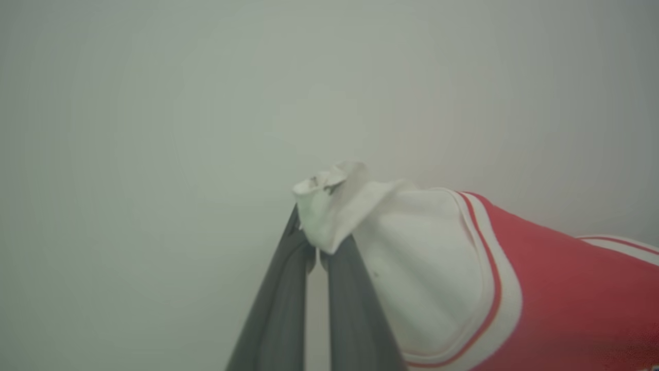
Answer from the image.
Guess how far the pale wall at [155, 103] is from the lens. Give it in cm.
20.2 cm.
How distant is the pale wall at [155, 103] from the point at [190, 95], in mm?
30 mm.
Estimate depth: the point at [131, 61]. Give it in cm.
20.0 cm.
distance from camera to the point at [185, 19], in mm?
203 mm.
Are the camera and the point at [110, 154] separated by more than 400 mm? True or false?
False.
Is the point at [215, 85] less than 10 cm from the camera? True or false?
False.
